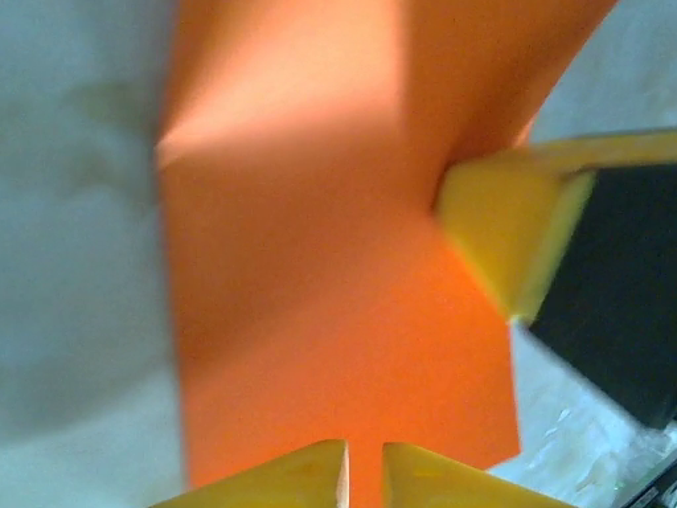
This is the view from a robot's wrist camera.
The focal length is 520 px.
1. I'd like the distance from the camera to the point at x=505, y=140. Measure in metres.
0.134 m
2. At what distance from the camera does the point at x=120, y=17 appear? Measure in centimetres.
7.6 cm
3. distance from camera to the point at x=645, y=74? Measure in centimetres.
16.3 cm
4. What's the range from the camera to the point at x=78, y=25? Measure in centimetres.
7.3 cm
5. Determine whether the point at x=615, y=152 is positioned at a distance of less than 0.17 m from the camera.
Yep
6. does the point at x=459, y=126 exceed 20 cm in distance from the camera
Nope
